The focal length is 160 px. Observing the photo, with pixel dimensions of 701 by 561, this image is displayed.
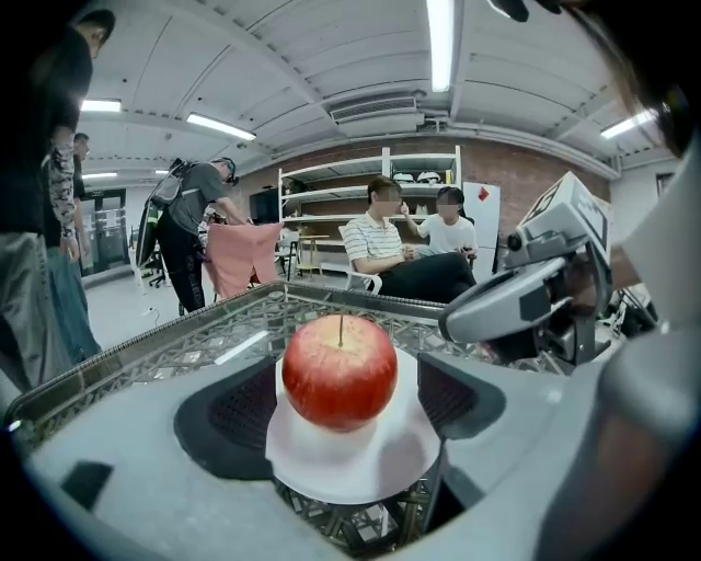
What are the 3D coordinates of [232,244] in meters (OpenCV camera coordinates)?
(-0.864, -0.238, 1.063)

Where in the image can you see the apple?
(340,370)

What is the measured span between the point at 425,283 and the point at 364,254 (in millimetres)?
422

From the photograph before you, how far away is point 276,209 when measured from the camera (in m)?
3.404

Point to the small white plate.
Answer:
(354, 469)

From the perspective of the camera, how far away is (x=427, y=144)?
2.355 metres

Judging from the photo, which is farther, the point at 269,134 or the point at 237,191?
the point at 237,191

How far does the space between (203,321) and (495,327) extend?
38.9cm

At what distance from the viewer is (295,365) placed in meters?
0.092

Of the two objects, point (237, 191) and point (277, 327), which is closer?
point (277, 327)

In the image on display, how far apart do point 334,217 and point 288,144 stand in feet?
8.755

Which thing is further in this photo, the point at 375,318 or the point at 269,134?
the point at 269,134

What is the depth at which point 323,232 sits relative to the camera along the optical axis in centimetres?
334.4

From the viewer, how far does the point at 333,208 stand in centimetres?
326.9

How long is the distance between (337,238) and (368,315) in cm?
310.7

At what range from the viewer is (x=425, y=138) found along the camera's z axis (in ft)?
7.664

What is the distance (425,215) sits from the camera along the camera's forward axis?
2.163 metres

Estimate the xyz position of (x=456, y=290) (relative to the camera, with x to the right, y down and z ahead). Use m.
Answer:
(0.565, 0.074, 0.796)

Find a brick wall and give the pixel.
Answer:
(526,175)

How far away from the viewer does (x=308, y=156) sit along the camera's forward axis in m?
3.228
